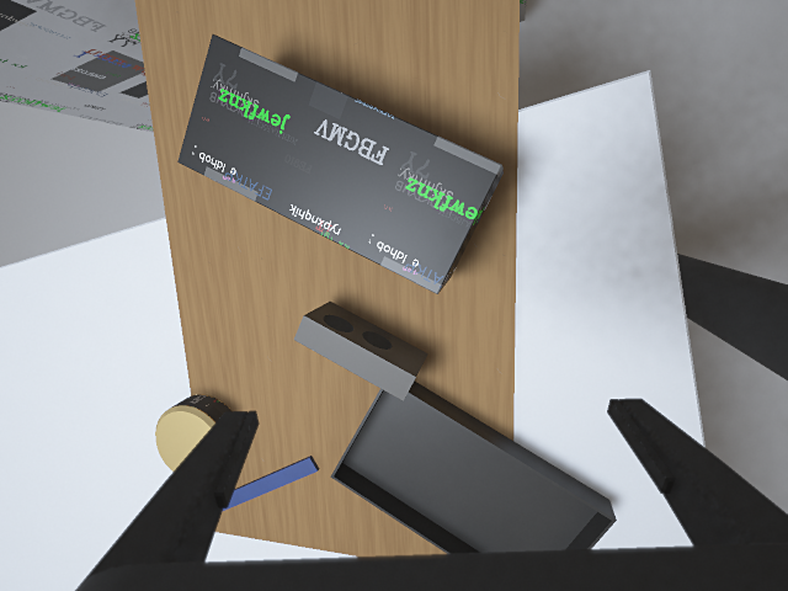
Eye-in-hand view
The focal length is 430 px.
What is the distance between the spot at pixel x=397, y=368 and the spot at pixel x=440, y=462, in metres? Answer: about 0.125 m
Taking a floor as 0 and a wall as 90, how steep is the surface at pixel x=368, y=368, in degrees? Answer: about 0°
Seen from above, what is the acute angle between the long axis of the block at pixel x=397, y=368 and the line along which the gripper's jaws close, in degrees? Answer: about 27°
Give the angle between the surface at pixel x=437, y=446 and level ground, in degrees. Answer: about 0°
